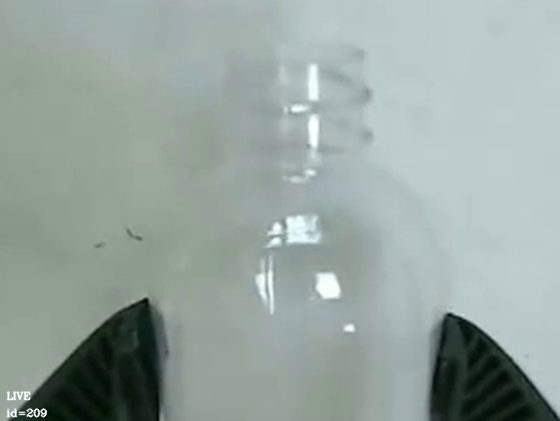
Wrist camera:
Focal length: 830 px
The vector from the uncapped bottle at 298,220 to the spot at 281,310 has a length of 1.6cm.
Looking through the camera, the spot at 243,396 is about 14.6cm away.
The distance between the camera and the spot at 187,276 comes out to 14.3cm.
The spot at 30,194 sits 14.3cm from the camera.
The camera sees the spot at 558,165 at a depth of 14.1cm.
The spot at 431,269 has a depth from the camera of 14.5cm.
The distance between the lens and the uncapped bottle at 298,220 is 14.0cm.
